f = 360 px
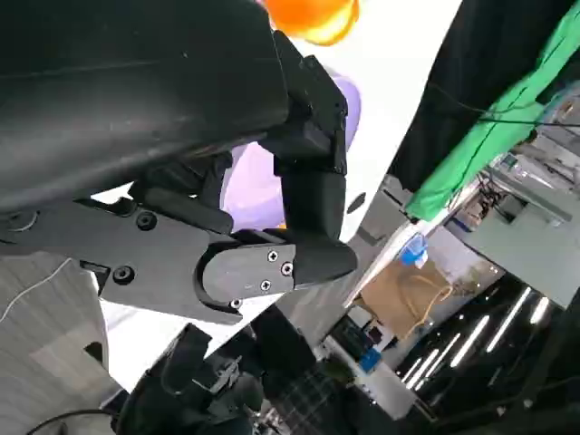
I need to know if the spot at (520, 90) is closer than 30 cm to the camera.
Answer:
No.
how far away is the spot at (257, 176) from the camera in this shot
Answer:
38.2 cm.
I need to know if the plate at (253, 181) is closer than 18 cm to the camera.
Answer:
No.
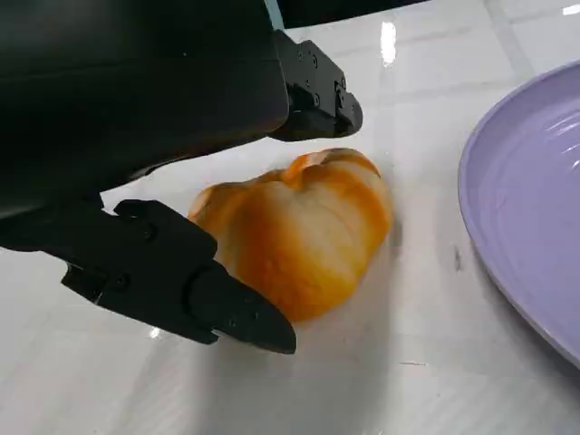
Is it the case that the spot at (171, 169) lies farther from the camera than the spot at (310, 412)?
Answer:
Yes.
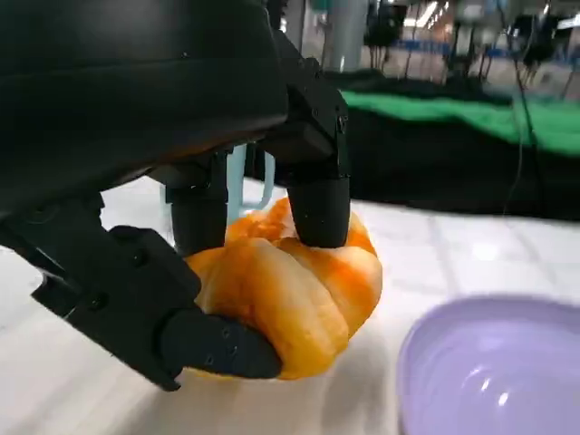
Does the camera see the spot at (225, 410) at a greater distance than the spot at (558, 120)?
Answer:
No.
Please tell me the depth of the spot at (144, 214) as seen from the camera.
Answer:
36.1 cm.
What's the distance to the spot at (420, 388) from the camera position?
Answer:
17.3 cm.
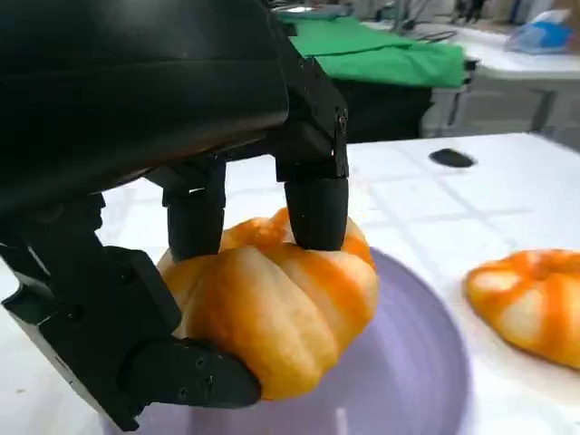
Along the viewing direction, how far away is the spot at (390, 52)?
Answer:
66.1 cm.
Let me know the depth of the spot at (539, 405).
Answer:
19.4 cm.
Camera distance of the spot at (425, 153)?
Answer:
50.3 cm.
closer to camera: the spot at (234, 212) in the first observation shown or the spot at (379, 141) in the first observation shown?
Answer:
The spot at (234, 212) in the first observation shown.
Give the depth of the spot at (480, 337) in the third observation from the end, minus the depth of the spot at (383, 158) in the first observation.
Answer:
-54.2 cm.
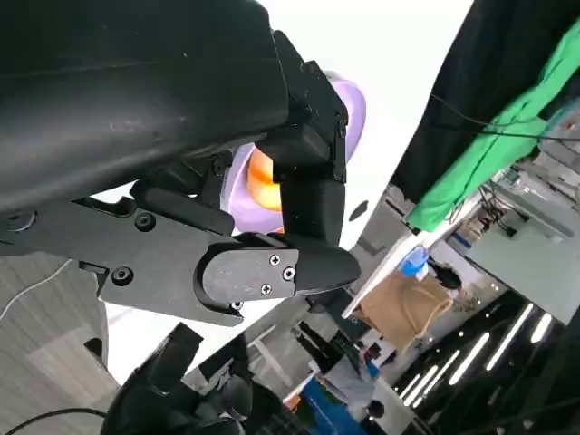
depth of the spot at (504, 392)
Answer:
406.2 cm.
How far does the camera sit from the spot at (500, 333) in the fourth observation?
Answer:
23.0 cm.
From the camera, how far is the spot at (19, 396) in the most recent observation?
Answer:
150.1 cm.
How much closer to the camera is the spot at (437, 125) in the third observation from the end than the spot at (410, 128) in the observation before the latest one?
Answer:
15.0 cm.
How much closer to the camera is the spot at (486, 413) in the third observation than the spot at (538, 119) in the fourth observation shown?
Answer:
69.3 cm.
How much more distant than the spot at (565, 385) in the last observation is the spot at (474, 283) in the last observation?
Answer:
188.2 cm.
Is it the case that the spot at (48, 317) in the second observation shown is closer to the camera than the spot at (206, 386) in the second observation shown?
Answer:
No.
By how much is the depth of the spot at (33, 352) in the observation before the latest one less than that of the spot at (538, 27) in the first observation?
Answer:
33.0 cm.
